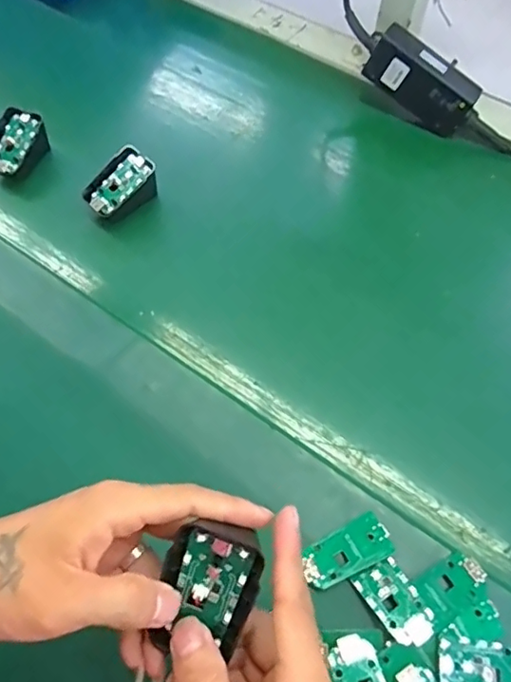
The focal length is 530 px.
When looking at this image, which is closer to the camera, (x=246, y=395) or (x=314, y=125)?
(x=246, y=395)

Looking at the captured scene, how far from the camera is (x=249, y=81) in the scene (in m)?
0.647

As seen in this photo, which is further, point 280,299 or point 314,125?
point 280,299

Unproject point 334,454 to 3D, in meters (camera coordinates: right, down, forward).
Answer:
(0.061, 0.087, 0.406)

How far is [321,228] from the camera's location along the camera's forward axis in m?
0.714

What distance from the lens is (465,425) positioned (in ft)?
2.232

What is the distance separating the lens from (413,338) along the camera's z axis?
719 mm

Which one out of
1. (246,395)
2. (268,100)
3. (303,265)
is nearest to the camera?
(246,395)

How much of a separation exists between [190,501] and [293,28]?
2.022ft

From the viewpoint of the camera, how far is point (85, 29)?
27.52 inches

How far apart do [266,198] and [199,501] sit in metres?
0.516

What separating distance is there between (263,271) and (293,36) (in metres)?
0.292

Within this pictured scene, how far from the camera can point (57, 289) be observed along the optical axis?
47.6cm

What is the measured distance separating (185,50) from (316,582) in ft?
2.056

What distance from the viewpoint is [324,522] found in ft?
1.248

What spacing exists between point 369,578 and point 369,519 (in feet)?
0.127

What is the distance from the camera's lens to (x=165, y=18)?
2.273 feet

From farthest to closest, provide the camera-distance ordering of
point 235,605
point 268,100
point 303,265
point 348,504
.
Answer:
point 303,265 > point 268,100 > point 348,504 > point 235,605

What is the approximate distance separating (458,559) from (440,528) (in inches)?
1.04

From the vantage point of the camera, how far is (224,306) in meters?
0.748

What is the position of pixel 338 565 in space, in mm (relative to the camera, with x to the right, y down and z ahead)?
(57, 153, 360)

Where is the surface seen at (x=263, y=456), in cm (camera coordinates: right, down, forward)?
(0.6, 8.7, 39.9)

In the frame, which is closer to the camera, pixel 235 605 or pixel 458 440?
pixel 235 605
